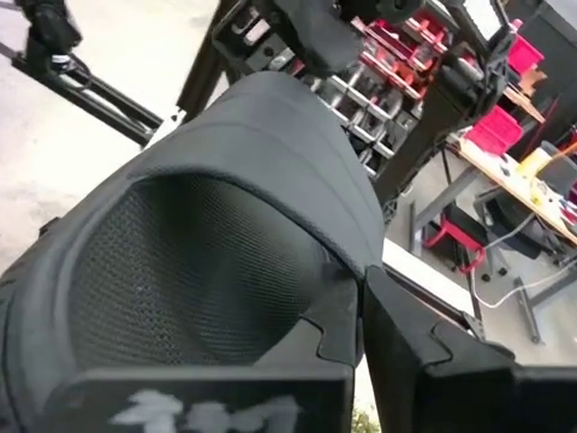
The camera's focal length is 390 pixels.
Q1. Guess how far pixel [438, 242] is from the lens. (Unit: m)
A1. 2.662 m

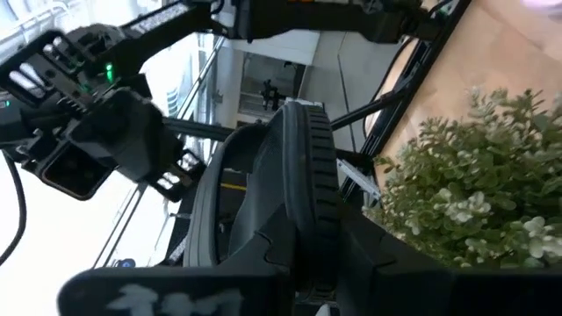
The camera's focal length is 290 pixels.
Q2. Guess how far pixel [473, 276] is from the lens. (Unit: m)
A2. 0.034 m

